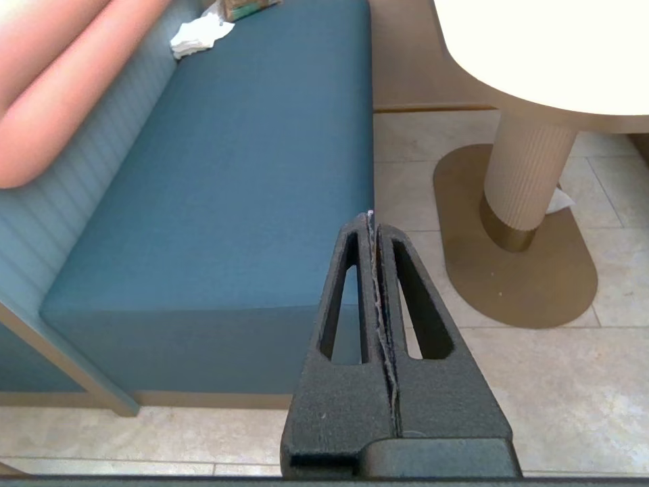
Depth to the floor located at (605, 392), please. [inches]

36.1 in

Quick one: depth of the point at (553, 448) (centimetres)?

85.6 cm

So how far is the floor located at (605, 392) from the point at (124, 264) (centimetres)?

97.6 cm

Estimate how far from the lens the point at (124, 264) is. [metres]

0.685 m

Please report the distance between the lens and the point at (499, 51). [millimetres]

466 mm

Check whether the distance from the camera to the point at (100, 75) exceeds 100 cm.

no

